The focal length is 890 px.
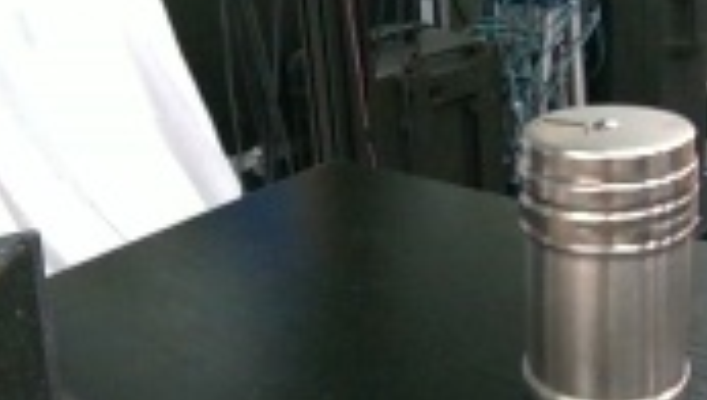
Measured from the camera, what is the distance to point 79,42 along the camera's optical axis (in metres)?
1.873

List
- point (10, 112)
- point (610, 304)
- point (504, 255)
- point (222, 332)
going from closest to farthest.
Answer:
1. point (610, 304)
2. point (222, 332)
3. point (504, 255)
4. point (10, 112)

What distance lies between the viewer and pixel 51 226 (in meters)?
1.877

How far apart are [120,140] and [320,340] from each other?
175.4 centimetres

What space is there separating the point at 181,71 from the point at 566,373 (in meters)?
1.867

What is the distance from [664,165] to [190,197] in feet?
6.320

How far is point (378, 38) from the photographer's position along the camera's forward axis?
2.241 metres

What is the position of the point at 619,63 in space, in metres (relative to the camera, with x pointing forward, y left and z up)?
(2.431, -0.738, 0.379)

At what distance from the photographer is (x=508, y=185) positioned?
7.812ft

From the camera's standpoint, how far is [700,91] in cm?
249.1

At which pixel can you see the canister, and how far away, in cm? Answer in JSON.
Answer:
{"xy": [606, 279], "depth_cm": 19.8}

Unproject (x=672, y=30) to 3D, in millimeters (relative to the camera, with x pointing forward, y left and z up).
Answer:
(2353, -860, 456)

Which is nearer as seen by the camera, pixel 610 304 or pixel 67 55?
pixel 610 304

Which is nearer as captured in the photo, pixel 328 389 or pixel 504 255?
pixel 328 389

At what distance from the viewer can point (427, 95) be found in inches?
81.06

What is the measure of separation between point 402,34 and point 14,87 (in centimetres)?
95.6

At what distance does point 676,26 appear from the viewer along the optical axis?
2.368 m

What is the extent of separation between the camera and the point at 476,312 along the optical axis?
287 mm
